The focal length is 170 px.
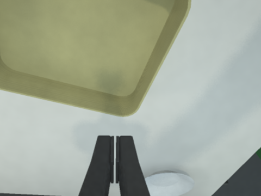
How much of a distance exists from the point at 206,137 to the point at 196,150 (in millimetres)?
48

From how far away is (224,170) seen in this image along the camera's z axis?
445mm

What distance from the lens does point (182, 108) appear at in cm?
30.4

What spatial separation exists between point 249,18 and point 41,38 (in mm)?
258

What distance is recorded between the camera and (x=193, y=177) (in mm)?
467

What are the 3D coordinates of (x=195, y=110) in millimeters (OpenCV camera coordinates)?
(114, 23, 309)

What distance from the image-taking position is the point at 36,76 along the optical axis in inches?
9.51

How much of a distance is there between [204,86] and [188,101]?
1.43 inches

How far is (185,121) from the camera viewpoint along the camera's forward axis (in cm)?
32.6

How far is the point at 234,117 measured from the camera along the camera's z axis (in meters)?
0.324

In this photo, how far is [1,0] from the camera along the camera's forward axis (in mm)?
179

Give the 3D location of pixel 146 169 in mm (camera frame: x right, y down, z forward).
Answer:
(40, 183, 433)

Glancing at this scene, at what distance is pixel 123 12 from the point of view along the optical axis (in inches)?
7.76

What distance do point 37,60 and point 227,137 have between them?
1.239 feet

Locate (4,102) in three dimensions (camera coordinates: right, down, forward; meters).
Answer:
(-0.221, 0.007, 0.274)

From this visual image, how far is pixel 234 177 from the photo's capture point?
2.381 metres
